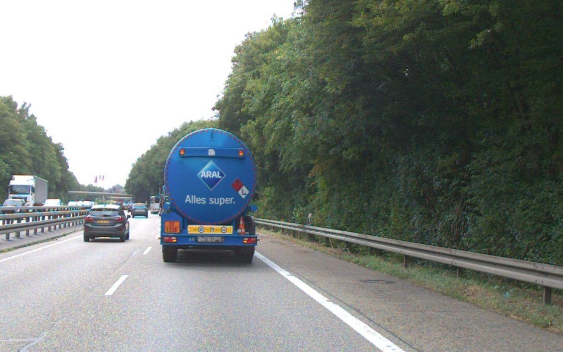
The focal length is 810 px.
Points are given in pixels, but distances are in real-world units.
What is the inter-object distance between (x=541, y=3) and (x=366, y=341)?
9.13 metres

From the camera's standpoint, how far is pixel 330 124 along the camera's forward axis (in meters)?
29.3

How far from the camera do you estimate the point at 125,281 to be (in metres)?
16.0

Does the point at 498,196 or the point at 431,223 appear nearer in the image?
the point at 498,196

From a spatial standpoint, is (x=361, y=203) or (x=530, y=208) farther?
(x=361, y=203)

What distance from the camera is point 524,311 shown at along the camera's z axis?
12.1 meters

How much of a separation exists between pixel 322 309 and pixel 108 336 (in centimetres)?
393

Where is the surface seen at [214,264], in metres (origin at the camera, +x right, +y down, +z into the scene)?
(-1.77, 2.21, 21.18)

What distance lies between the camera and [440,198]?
2493 cm

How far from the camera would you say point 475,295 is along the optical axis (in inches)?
566

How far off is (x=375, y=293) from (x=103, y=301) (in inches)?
198

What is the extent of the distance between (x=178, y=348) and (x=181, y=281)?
25.8 ft

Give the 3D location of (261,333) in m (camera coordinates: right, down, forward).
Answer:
(-0.24, 1.84, 9.91)

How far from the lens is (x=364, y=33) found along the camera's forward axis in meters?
19.8

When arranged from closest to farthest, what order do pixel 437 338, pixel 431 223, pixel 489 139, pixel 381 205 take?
pixel 437 338 → pixel 489 139 → pixel 431 223 → pixel 381 205

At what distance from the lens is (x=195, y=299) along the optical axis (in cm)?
1336

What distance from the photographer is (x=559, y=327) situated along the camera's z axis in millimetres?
10713

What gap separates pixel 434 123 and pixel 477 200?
3.12 m

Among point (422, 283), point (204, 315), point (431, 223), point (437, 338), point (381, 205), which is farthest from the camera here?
point (381, 205)

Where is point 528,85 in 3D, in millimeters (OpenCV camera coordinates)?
(6018, -2094, 20392)

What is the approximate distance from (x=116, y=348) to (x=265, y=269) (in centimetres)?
1156

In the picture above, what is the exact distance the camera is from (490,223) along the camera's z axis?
2099 cm

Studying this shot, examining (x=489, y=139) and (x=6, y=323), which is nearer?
(x=6, y=323)
